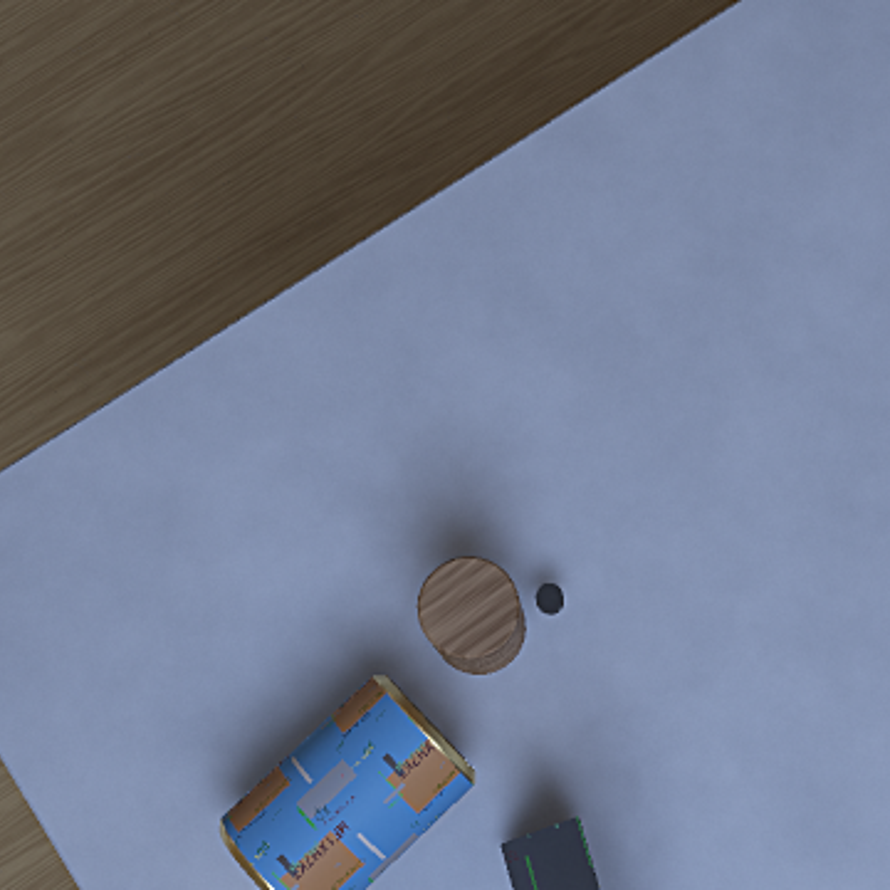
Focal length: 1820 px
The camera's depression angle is 77 degrees.
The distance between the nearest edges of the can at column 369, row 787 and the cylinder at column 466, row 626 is 2.7cm.
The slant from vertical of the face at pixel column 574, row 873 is 20 degrees.
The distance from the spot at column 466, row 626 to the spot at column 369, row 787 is 8.9cm.
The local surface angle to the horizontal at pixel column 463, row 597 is 0 degrees.
